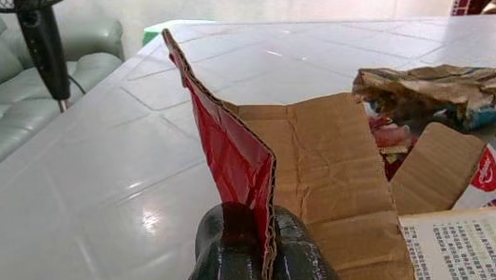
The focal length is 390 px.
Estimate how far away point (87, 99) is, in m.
0.41
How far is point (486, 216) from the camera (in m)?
0.17
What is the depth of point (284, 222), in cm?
9.5
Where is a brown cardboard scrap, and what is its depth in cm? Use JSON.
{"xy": [433, 177], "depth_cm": 20.4}
